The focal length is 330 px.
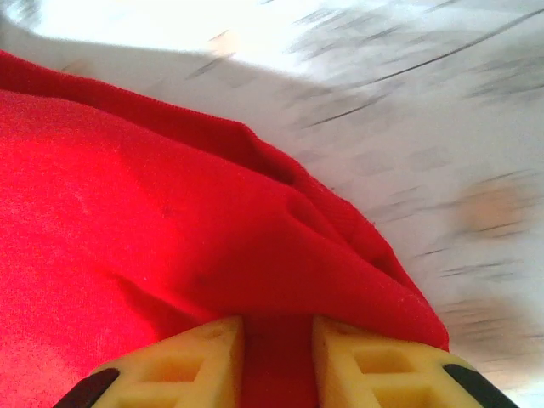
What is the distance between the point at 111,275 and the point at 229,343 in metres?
0.05

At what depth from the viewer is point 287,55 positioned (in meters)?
0.10

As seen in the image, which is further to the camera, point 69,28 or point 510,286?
point 69,28

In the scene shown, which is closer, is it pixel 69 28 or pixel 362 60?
pixel 362 60

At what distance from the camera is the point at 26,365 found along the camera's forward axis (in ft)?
0.39

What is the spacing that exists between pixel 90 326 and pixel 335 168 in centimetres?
9.5

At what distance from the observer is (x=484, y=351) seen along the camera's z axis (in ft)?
0.30

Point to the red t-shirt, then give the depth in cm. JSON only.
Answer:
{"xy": [171, 213], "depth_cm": 8.6}

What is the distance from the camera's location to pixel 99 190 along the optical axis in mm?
91

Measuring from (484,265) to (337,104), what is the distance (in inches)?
2.35

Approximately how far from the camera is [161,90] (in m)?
0.11

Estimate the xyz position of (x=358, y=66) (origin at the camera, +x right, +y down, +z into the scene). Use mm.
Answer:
(23, -38, 92)

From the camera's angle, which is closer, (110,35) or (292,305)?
(292,305)

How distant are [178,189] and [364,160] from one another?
0.170 ft

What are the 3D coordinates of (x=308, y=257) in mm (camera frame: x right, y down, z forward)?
(8, 13, 80)

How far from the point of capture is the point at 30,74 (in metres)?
0.11

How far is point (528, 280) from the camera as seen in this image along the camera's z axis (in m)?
0.09

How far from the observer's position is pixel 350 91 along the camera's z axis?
0.09m
